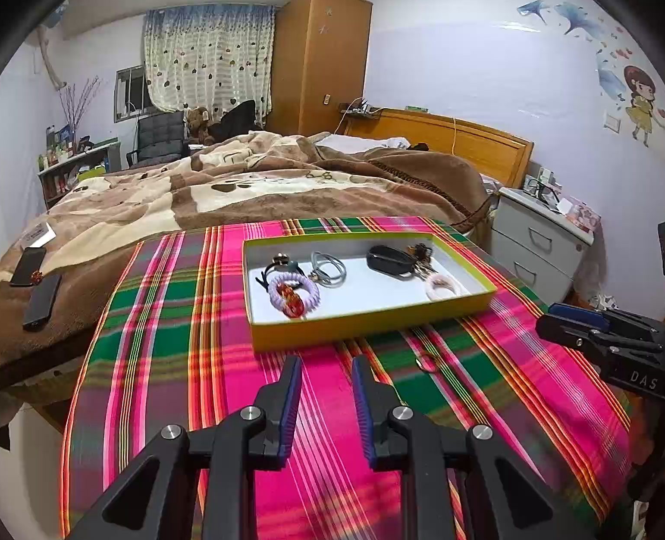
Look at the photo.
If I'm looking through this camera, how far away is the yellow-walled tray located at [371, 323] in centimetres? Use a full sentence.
The camera sees the yellow-walled tray located at [371, 323] at a depth of 23.1 centimetres.
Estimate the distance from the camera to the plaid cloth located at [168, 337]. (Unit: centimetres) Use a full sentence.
Along the camera's viewing axis, the plaid cloth located at [168, 337] is 20.7 centimetres out.
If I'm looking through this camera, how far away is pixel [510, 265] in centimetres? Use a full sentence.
The picture puts pixel [510, 265] at a depth of 84.2 centimetres.
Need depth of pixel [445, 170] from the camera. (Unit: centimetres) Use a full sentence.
The estimated depth of pixel [445, 170] from the camera is 90.7 centimetres.
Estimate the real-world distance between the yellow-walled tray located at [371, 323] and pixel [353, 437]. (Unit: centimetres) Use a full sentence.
The segment joining the yellow-walled tray located at [371, 323] and pixel [353, 437] has a length of 10.3 centimetres.
